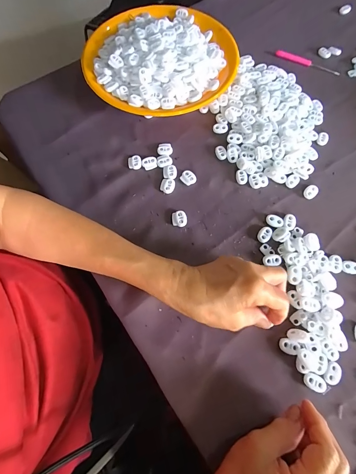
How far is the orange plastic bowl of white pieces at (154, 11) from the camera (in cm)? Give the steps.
Edges: (81, 60), (239, 60)
Real size ≈ 25.4 cm
Apparent size = 239 - 81 = 158 px
Focal length ≈ 260 px
Distance from the camera = focal length * real size / apparent size = 260 * 25.4 / 158 = 41.8 cm
